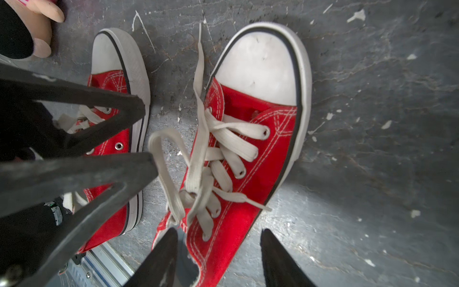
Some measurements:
**Question:** In this image, how far are the gripper's fingertips from the shoe @ x=254, y=111? Use a full sentence.
**Answer:** The distance separating the shoe @ x=254, y=111 from the fingertips is 8.0 cm.

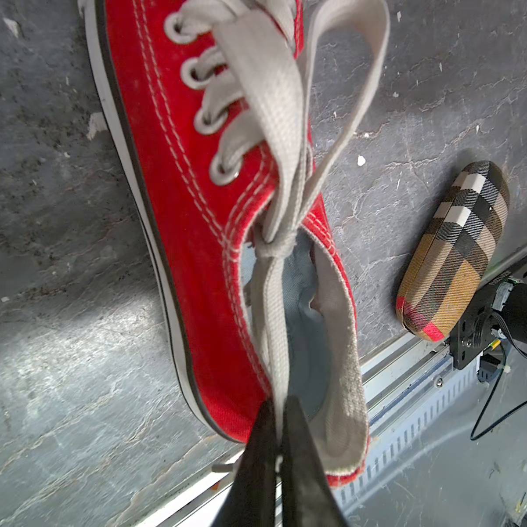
**Question:** In this image, how far are the gripper's fingertips from the plaid case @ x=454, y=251? Use a full sentence.
**Answer:** The distance separating the plaid case from the fingertips is 20.8 cm.

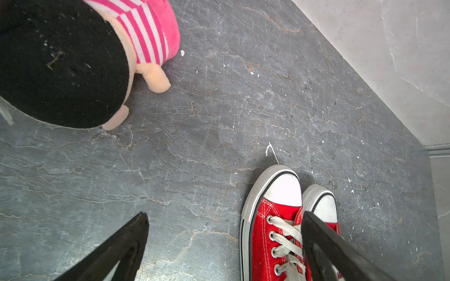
**Question:** In this image, how far are the gripper's fingertips from the white shoelace? Use a full sentence.
**Answer:** The distance separating the white shoelace from the fingertips is 14.6 cm.

